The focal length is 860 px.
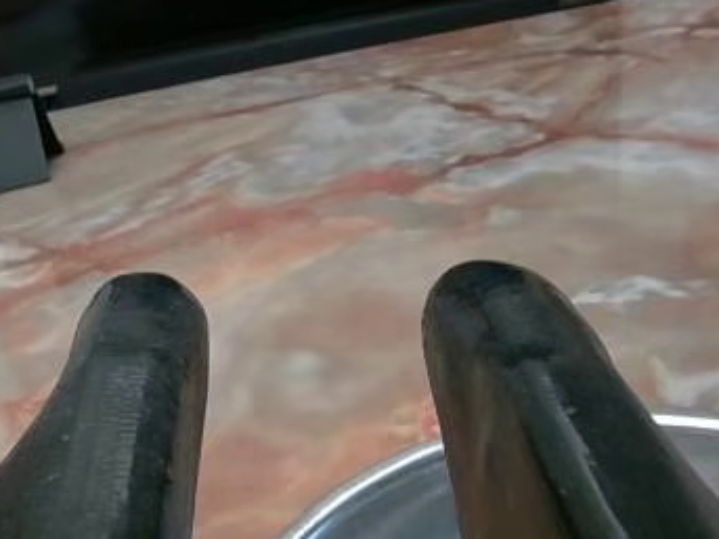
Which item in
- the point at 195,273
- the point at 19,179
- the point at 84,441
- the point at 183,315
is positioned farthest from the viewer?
the point at 19,179

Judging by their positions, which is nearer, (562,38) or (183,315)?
(183,315)

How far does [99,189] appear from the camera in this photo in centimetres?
58.4

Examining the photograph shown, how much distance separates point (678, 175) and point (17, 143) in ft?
1.50

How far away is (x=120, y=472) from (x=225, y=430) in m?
0.25

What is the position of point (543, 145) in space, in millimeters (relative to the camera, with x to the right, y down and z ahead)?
(108, -74, 518)

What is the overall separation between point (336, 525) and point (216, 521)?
72 millimetres

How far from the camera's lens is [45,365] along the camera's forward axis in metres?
0.37

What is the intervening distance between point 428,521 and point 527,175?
29.3cm

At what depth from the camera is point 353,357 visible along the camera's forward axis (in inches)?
13.54

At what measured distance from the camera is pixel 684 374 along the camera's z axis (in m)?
0.30

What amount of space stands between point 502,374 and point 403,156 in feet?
1.52

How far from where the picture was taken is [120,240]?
0.50 metres

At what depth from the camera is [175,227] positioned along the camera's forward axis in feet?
1.64

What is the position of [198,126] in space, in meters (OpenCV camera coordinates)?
(-0.133, -0.117, 0.682)

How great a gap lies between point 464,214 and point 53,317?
218mm

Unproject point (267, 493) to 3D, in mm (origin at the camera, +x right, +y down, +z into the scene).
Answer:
(-31, 74, 279)

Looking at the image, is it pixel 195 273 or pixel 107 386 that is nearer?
pixel 107 386

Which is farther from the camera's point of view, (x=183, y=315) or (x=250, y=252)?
(x=250, y=252)

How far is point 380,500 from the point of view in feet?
0.73

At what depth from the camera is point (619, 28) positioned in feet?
2.42

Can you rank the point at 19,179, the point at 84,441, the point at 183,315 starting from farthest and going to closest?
1. the point at 19,179
2. the point at 183,315
3. the point at 84,441

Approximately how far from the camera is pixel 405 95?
66.2 cm
